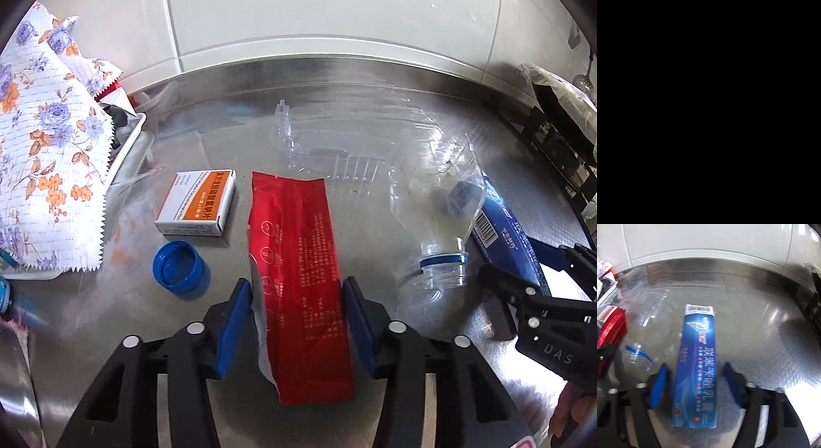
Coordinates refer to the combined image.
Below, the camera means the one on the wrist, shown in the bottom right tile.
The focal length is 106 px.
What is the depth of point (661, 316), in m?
0.177
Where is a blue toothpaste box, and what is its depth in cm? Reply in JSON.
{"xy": [697, 362], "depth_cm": 10.1}
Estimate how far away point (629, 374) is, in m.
0.117
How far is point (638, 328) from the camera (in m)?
0.163
